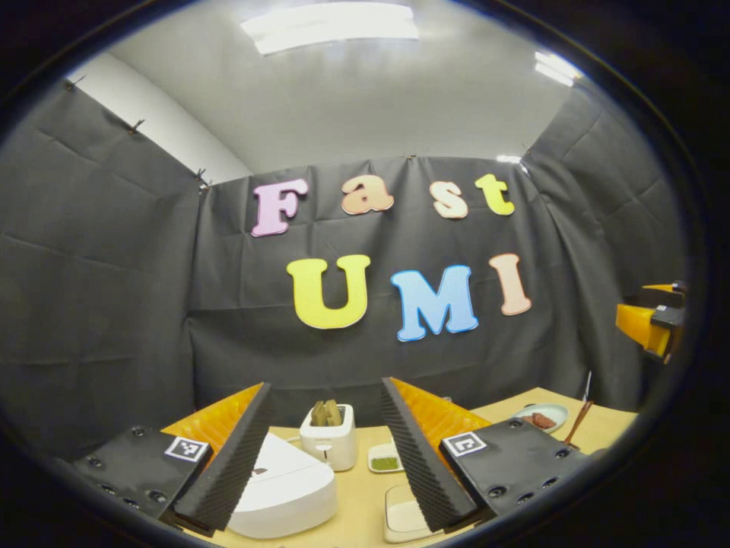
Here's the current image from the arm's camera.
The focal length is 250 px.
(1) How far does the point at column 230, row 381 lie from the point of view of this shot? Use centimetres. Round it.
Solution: 84 centimetres from the camera.
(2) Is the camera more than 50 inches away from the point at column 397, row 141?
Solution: yep
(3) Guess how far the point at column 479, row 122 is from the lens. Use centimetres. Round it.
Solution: Roughly 184 centimetres from the viewpoint.
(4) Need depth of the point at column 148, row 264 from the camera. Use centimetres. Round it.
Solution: The point at column 148, row 264 sits about 73 centimetres away.
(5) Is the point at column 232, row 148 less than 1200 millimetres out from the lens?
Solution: nope
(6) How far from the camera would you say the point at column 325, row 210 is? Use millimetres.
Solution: About 1076 millimetres from the camera.
